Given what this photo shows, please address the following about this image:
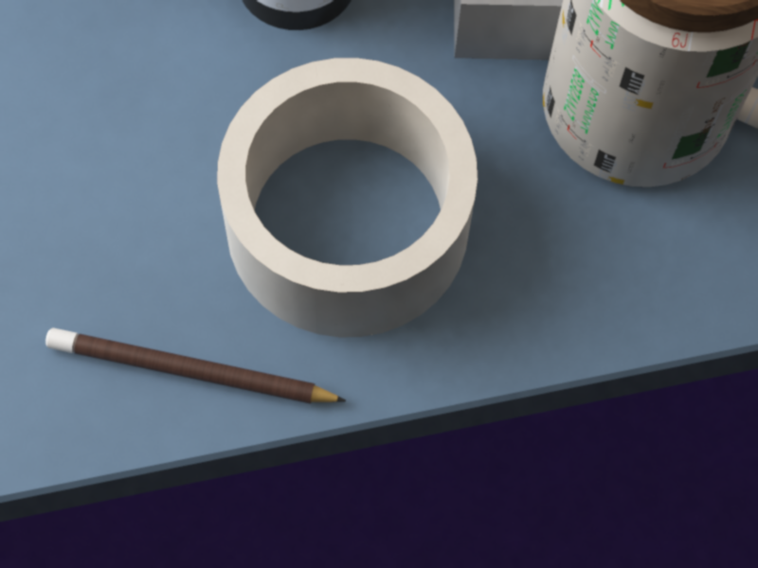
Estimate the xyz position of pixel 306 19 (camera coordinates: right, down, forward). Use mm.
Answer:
(-30, -110, 656)

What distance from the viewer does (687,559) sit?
127.6 cm

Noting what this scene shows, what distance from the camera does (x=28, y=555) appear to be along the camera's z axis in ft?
4.16

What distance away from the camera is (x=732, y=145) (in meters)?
0.65

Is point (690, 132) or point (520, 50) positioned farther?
point (520, 50)

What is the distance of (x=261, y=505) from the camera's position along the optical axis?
128.7 centimetres

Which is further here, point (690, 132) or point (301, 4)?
point (301, 4)

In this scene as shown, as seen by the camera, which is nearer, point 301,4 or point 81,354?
point 81,354

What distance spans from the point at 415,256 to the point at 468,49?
120 millimetres

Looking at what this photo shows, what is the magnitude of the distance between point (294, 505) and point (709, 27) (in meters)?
0.83

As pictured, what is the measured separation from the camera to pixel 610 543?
128.0 centimetres

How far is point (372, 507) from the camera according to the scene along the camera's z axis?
4.226ft

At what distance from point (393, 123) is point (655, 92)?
0.363 feet

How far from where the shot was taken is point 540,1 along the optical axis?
24.46 inches

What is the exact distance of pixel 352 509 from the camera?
1.29 metres

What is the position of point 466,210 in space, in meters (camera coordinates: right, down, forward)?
(0.032, -0.027, 0.580)

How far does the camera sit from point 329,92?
60.6 centimetres

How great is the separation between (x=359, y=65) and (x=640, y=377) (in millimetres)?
163

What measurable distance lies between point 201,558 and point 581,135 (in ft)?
2.45

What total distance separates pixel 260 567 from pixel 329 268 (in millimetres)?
740

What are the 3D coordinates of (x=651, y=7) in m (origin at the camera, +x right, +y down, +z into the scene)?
(0.090, -0.092, 0.522)
